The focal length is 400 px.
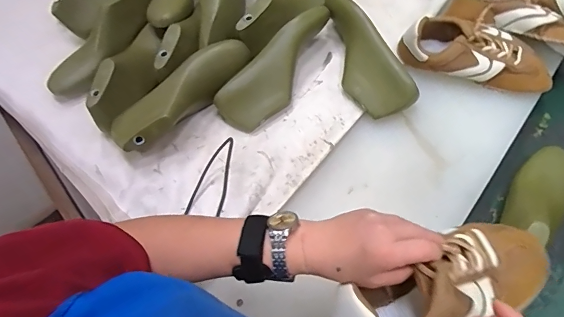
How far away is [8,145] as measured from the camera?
3.201 feet

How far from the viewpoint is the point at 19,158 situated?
995mm

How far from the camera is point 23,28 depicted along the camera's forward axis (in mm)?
1449

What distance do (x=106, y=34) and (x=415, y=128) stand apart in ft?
1.984

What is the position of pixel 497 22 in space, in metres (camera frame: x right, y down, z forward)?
(0.376, -0.237, 0.669)

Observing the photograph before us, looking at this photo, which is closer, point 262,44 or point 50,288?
point 50,288

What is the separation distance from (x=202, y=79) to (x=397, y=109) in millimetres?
328

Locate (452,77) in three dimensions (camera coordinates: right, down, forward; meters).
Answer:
(0.303, -0.144, 0.687)

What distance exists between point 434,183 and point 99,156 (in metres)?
0.555

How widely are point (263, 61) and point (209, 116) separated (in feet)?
0.457

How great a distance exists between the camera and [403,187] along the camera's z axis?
0.616 meters

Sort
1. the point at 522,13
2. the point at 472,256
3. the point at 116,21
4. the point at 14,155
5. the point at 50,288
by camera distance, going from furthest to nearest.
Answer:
the point at 14,155 → the point at 116,21 → the point at 522,13 → the point at 472,256 → the point at 50,288

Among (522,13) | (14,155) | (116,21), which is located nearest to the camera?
(522,13)

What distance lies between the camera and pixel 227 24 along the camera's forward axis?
0.751 metres

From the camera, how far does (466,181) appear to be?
0.606 m

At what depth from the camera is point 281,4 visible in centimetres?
72.0

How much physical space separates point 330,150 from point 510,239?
0.988ft

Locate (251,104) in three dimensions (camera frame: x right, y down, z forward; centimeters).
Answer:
(-5.2, -9.4, 68.1)

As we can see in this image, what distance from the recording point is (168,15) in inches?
28.27

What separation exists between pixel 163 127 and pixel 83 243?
0.330 metres

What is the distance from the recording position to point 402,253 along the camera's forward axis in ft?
1.119

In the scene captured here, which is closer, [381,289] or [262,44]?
[381,289]

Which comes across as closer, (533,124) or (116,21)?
(533,124)
